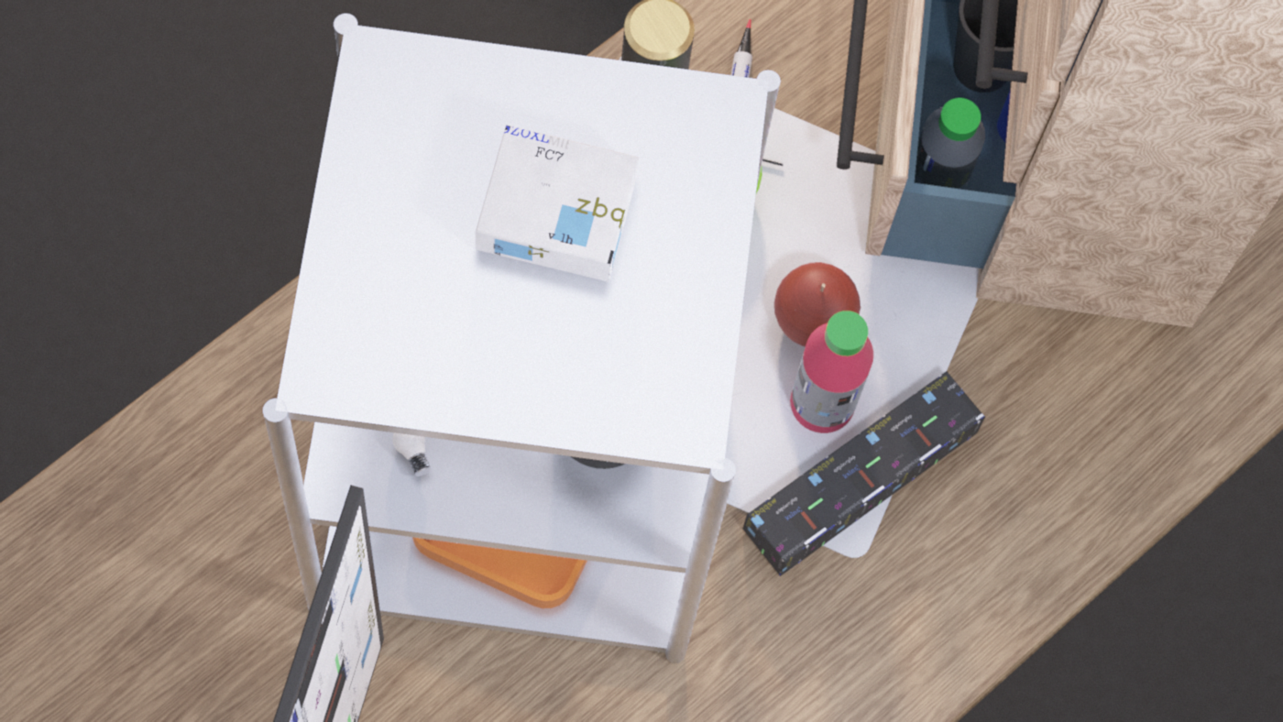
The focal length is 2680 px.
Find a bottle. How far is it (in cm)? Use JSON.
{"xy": [949, 145], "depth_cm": 203.9}
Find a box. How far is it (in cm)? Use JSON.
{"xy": [862, 473], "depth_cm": 200.2}
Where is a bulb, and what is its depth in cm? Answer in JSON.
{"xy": [412, 452], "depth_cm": 177.9}
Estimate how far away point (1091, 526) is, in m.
2.04
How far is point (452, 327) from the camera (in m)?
1.61
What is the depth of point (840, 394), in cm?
197.1
